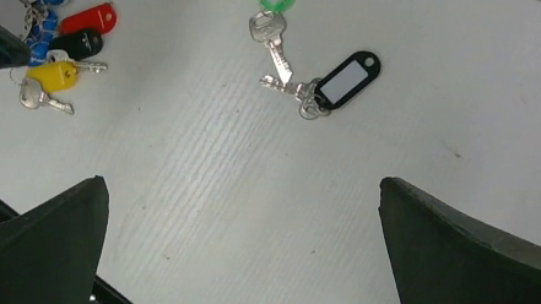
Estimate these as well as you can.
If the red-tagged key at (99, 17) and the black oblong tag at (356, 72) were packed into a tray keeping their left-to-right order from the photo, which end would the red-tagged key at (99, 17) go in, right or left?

left

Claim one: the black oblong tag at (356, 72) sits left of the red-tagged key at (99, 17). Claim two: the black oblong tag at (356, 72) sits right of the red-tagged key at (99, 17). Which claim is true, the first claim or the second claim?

the second claim

